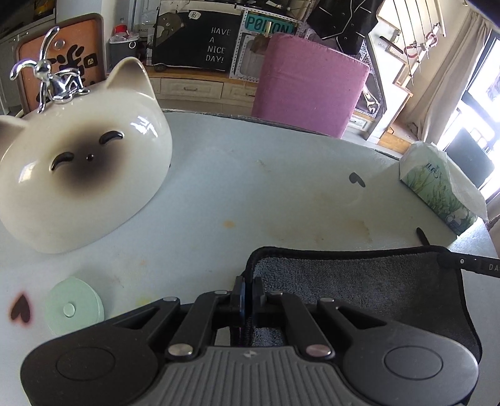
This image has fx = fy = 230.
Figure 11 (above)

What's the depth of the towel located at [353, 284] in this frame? 7.5 in
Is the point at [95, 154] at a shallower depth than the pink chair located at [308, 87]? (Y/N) Y
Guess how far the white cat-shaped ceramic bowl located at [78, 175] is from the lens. 4.4 in
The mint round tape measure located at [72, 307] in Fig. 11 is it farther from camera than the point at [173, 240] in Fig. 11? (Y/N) N
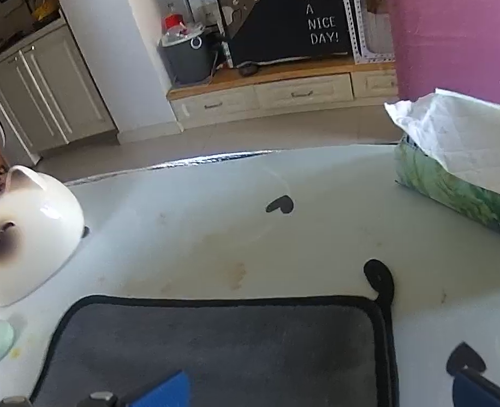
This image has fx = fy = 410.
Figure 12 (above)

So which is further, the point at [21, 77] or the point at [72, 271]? the point at [21, 77]
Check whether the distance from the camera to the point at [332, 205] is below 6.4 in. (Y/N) N
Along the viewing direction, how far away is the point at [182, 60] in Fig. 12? 81.4 in
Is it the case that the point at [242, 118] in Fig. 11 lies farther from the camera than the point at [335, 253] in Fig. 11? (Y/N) Y
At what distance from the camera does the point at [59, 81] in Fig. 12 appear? 88.7 in
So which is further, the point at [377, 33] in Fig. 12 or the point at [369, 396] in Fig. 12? the point at [377, 33] in Fig. 12
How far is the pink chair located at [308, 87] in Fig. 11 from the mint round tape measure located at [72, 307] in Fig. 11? 63.7 in
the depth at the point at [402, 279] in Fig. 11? 8.2 in
